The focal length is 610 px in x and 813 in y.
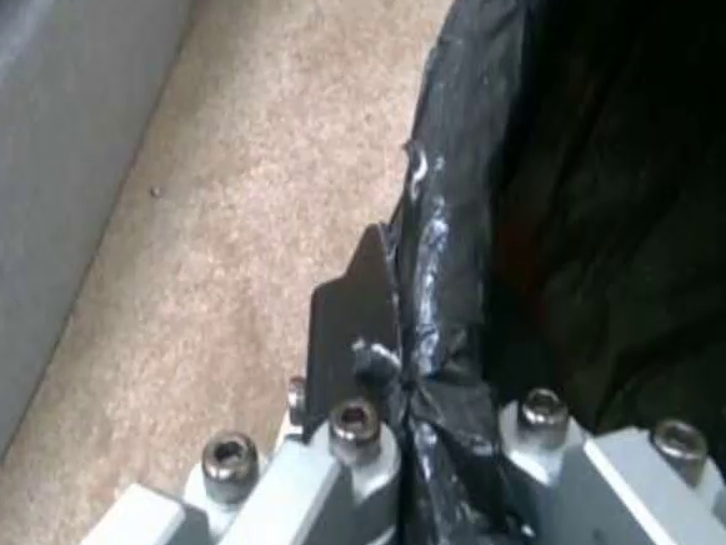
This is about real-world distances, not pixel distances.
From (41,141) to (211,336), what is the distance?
0.169 m

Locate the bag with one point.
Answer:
(437, 410)

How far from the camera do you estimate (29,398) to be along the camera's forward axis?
0.454 meters

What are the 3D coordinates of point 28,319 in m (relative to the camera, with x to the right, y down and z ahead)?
(-0.257, 0.027, 0.443)

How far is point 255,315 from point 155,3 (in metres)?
0.288

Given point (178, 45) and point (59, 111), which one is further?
point (178, 45)

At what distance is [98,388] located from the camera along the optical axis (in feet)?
1.497

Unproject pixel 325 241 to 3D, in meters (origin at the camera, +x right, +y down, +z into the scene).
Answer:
(-0.032, -0.019, 0.503)

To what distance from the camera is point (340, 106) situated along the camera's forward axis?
0.583 m

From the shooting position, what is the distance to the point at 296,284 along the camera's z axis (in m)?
0.486

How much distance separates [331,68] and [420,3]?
0.116 meters

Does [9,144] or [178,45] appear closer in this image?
[9,144]

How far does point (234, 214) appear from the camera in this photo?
1.739 ft

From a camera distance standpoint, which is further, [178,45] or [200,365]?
[178,45]

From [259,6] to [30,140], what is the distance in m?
0.327

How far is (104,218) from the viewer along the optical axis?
0.533 m

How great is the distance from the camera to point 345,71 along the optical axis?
0.610 m

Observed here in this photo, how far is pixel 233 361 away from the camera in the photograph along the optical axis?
0.456 metres
